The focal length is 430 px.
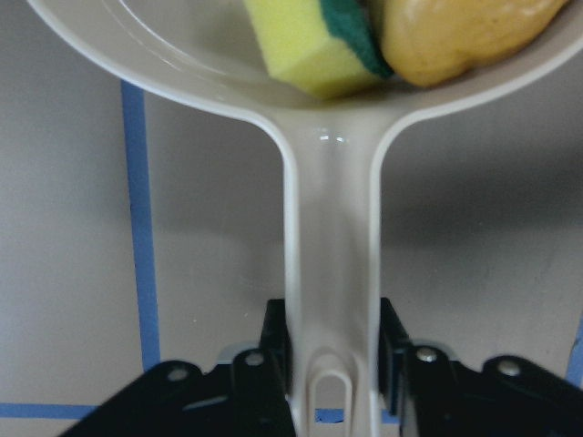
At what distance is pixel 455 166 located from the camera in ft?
0.691

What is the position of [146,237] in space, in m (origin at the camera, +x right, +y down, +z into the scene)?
(-0.077, 0.010, 0.215)

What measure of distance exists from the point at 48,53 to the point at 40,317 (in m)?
0.134

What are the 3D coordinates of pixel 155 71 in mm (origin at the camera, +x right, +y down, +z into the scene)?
(-51, -52, 152)

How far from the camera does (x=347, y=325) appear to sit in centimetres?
14.9

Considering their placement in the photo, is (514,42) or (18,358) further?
(18,358)

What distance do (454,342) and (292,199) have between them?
152mm

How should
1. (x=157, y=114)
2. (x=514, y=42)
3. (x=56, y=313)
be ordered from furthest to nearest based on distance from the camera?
(x=56, y=313) → (x=157, y=114) → (x=514, y=42)

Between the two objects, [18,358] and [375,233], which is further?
[18,358]

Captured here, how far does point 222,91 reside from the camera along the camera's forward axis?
159 mm

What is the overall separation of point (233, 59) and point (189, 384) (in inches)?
5.36

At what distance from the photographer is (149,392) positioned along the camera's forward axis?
95 millimetres

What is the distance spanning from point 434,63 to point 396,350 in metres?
0.095

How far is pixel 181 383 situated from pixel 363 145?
90mm

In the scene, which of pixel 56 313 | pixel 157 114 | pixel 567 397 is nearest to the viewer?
pixel 567 397

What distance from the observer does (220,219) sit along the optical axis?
0.214 metres

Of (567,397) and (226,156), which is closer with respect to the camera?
(567,397)

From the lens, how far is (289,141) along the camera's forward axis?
14.2cm

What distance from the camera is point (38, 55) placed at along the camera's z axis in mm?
190

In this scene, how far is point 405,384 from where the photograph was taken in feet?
0.337

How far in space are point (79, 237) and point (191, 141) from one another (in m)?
0.076

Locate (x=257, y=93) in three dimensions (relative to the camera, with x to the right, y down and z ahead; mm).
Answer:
(-16, -49, 168)

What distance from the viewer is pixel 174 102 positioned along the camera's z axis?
0.648 ft
